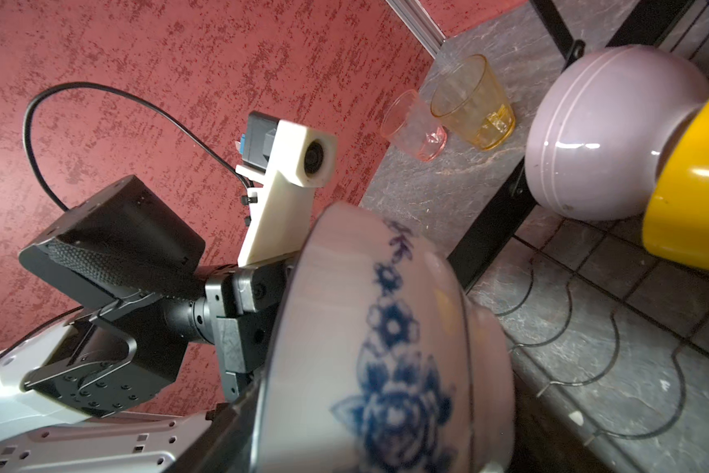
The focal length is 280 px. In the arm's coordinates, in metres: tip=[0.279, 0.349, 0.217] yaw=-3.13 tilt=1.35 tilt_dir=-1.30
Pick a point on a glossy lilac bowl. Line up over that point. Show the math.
Glossy lilac bowl: pixel (618, 108)
Where the gripper would land: (592, 445)
Error right in the image ≈ 0.116 m
Error up in the image ≈ 0.126 m
Image right, in the arm's axes = (cos(yaw), sin(yaw)) = (cos(-3.13), sin(-3.13)) = (-1.000, -0.012)
Image up, in the arm's axes = (-sin(yaw), cos(yaw)) = (0.012, -1.000)
Move = error right × image right + error up × image up = 0.116 × (-1.000, -0.012) + 0.126 × (0.012, -1.000) = (-0.114, -0.127) m
New position = tip + move = (0.279, 0.349) + (-0.114, -0.127) = (0.165, 0.222) m
Length of the move = √((-0.114)² + (-0.127)²) = 0.171 m
Lined up already (within 0.02 m)? 0.171 ≥ 0.02, so no
